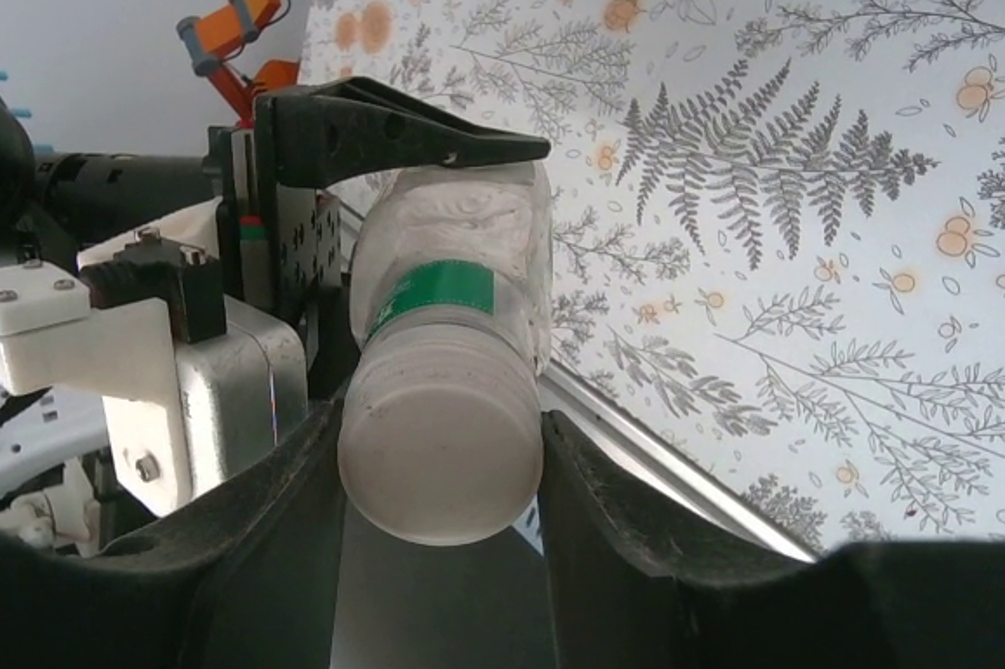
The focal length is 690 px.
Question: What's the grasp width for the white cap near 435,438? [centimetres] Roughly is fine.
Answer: approximately 4 cm

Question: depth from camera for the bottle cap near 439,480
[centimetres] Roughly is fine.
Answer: approximately 13 cm

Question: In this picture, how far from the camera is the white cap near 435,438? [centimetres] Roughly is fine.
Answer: approximately 13 cm

